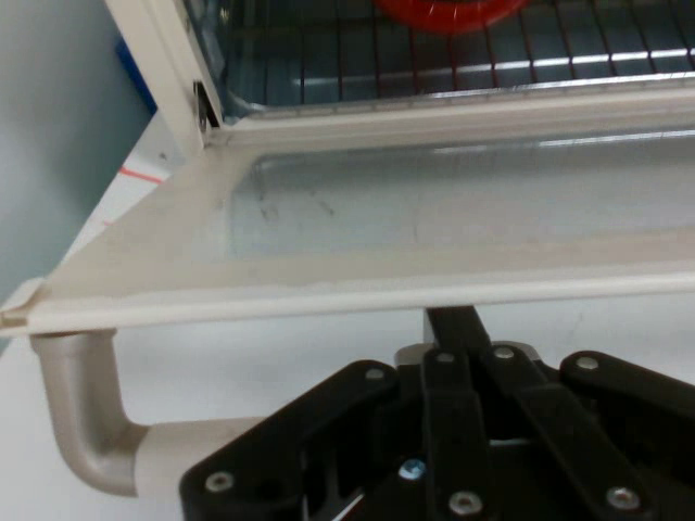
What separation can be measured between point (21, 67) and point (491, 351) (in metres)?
0.51

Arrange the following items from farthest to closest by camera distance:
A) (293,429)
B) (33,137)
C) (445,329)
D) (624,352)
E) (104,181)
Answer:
1. (104,181)
2. (33,137)
3. (624,352)
4. (445,329)
5. (293,429)

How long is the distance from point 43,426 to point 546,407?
0.34m

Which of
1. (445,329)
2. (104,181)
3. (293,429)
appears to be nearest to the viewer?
(293,429)

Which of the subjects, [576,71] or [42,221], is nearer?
[576,71]

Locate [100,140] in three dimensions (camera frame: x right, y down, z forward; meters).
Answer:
(-0.242, -0.117, 0.646)

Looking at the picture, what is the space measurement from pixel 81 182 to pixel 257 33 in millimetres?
279

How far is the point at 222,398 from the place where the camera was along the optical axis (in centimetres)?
37.6

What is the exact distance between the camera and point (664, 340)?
377 mm

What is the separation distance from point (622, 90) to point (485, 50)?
9.6 centimetres

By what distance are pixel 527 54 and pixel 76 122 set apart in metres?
0.40

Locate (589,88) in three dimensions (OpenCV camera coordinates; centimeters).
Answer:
(14.2, -10.1, 38.9)

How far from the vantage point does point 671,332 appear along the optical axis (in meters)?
0.38

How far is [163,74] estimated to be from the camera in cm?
34.7

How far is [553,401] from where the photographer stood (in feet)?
0.40

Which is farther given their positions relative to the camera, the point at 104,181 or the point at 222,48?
the point at 104,181

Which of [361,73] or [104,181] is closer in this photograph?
[361,73]

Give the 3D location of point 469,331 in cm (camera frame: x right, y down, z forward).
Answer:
(3.1, 1.8, 16.6)

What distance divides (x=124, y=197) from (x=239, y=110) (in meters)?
0.10

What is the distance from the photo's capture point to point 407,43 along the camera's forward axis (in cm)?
44.6

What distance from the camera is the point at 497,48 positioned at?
439 millimetres

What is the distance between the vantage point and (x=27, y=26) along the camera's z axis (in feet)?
1.73

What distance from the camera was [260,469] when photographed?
11.3 cm
